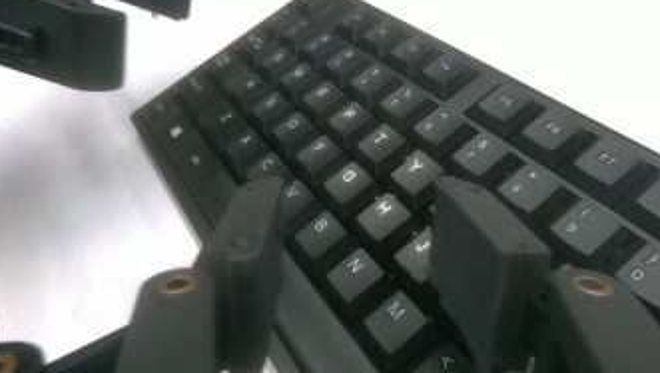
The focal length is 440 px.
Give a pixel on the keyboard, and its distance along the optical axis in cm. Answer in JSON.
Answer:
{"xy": [517, 142], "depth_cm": 14.6}

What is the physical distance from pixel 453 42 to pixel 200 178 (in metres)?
0.136

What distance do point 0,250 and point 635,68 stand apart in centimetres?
29.6

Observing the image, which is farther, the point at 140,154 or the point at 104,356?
the point at 140,154

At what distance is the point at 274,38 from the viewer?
218 millimetres

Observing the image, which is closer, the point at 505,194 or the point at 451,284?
the point at 451,284

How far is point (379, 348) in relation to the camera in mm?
120

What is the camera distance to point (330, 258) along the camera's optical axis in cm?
14.0

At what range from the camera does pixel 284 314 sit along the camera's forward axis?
0.133 m

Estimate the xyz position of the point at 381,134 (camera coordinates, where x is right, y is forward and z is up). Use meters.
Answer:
(0.019, 0.159, 0.019)

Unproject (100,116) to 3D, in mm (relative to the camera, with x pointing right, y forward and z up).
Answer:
(-134, 249, 41)

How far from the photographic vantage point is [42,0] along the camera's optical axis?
10.0 cm

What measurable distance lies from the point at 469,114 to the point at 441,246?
80mm

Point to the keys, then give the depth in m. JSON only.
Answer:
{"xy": [355, 278], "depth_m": 0.132}

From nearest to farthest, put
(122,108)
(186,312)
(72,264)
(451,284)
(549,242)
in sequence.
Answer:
1. (186,312)
2. (451,284)
3. (549,242)
4. (72,264)
5. (122,108)

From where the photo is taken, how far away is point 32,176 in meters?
0.233

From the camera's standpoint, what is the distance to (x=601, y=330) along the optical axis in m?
0.058

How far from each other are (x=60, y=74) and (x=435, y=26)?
17.6cm

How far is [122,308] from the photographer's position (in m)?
0.171
